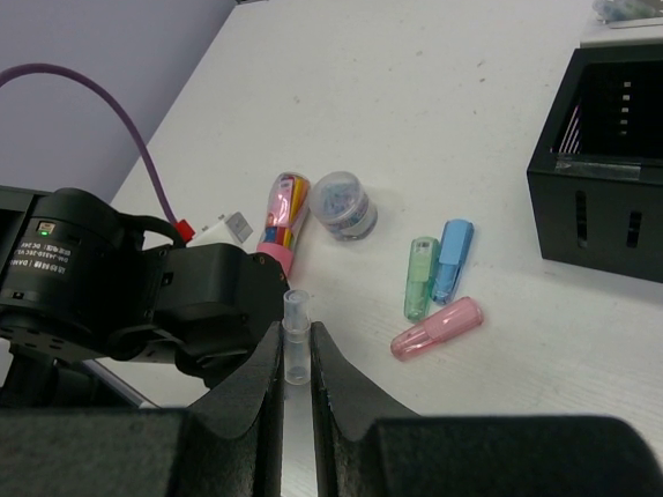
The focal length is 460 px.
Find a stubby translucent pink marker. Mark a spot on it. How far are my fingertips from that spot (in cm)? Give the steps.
Where the fingertips would meet: pixel (298, 321), depth ≈ 14.9 cm
Stubby translucent pink marker: pixel (461, 314), depth ≈ 39.6 cm
Forward = object depth - fingertip depth = 39.6 - 14.9 = 24.7 cm
Right of the fingertips ≈ 14.0 cm
Down from the fingertips ≈ 2.4 cm
Total distance = √(forward² + right² + down²) = √(24.7² + 14.0² + 2.4²) = 28.5 cm
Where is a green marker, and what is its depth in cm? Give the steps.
Location: (425, 247)
Edge pixels: (413, 321), (427, 237)
Size in pixels = √((427 - 413)² + (321 - 237)²) = 85 px
Actual size ≈ 8.4 cm
Distance = focal length · actual size / size in pixels = 460 · 8.4 / 85 = 45.5 cm
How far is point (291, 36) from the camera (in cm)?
75.5
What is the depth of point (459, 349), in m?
0.395
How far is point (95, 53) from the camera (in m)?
0.771
